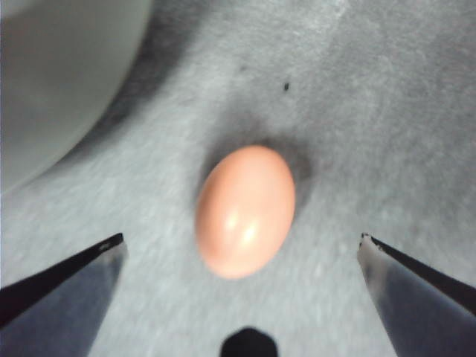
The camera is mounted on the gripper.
Q1. Does the brown-orange egg at 245,210 fit in 73 mm of space side to side? (Y/N)
A1. Y

Q2. How far off is the brown-orange egg at 245,210 from whoever took this picture in mm?
A2. About 139 mm

